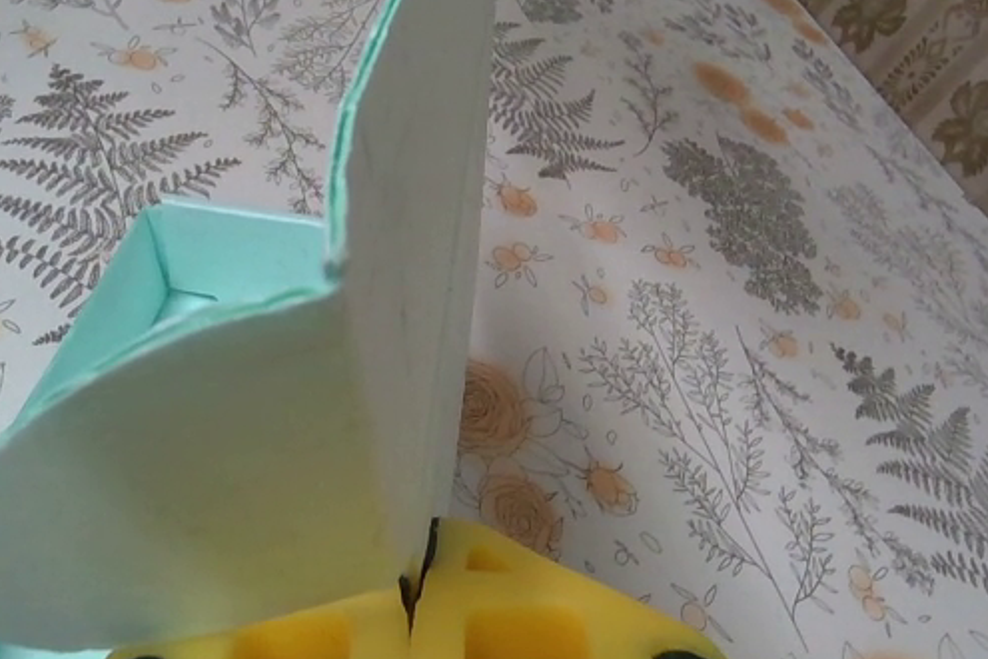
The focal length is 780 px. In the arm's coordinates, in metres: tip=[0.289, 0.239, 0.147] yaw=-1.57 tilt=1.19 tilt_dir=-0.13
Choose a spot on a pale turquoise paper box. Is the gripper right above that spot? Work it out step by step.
Pale turquoise paper box: at (244, 344)
Spot straight below the gripper: below the picture
Gap right in the picture ≈ -0.027 m
Gap up in the picture ≈ -0.005 m, after correcting for the viewing angle (in raw pixels, the point is above the landing spot)
Picture right, in the arm's axes = (cos(yaw), sin(yaw)) = (cos(-1.57), sin(-1.57)) = (0.001, -1.000)
Picture up, in the arm's axes = (-sin(yaw), cos(yaw)) = (1.000, 0.001)
Move = gap right * picture right + gap up * picture up = -0.027 * (0.001, -1.000) + (-0.005) * (1.000, 0.001) = (-0.005, 0.027) m
Goal = tip + move = (0.289, 0.239) + (-0.005, 0.027) = (0.284, 0.266) m
Distance to move = sqrt((-0.005)^2 + 0.027^2) = 0.027 m
Lined up (within 0.02 m)? 0.027 >= 0.02, so no
